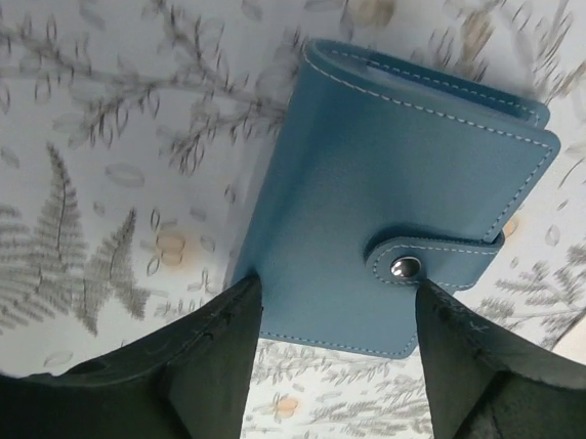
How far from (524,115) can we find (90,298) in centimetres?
15.5

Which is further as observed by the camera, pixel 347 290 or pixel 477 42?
pixel 347 290

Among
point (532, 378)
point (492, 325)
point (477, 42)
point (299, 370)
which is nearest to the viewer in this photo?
point (532, 378)

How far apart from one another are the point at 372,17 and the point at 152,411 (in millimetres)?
100

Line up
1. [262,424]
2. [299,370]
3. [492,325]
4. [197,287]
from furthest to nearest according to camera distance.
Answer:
[262,424] → [299,370] → [197,287] → [492,325]

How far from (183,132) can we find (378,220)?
0.201 ft

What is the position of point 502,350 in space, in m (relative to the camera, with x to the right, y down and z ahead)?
(0.040, 0.025, 0.079)

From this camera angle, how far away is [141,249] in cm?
15.1

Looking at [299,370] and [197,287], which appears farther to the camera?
[299,370]

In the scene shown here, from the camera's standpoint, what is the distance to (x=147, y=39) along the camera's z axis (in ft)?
0.368

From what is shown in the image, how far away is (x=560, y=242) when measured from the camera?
0.527 ft

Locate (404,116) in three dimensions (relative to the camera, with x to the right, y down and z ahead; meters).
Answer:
(0.029, -0.027, 0.112)

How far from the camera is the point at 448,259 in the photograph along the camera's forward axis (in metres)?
0.139

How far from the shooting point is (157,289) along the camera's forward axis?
0.531 feet

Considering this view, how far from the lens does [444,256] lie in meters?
0.138

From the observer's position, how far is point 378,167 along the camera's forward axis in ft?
0.397

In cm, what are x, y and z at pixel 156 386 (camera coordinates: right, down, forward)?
(-2.0, 2.5, 6.8)

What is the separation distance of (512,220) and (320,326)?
81 millimetres

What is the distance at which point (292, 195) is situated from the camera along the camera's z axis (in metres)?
0.128

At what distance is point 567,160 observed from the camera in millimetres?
139

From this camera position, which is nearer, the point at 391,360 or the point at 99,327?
the point at 99,327

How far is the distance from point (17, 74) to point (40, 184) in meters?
0.032

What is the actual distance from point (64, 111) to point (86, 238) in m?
0.043
